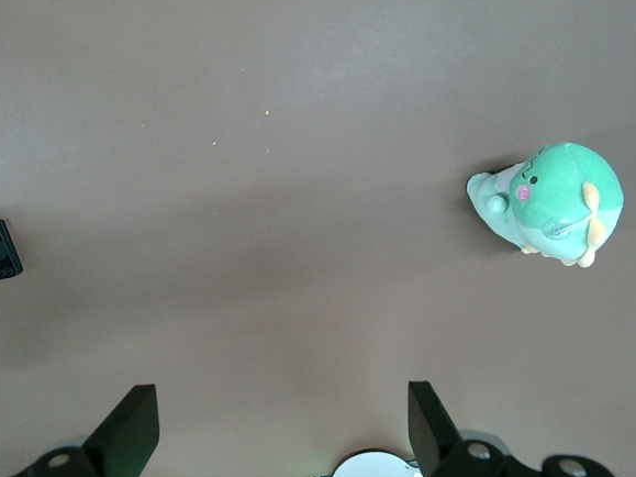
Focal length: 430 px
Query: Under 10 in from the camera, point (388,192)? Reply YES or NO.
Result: NO
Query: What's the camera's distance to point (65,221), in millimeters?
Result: 600 mm, roughly.
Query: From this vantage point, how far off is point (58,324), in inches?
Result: Approximately 25.4 in.
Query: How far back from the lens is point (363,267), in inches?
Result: I'd estimate 24.6 in.
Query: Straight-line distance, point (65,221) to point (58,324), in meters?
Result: They're about 0.168 m apart.
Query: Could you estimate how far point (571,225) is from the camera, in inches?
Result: Roughly 16.9 in from the viewpoint.
